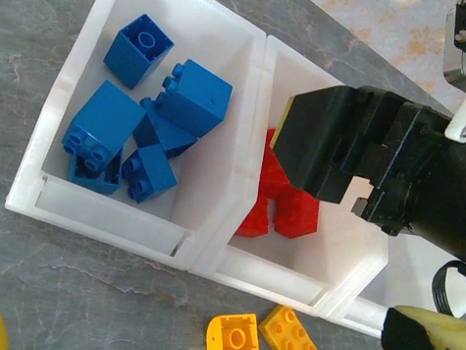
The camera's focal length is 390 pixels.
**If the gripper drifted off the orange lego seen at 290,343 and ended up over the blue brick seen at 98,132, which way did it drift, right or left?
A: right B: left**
B: left

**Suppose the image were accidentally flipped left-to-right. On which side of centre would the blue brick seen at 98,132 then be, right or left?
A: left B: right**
B: right

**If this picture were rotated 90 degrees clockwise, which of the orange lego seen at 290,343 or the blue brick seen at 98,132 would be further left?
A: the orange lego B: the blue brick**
A: the orange lego

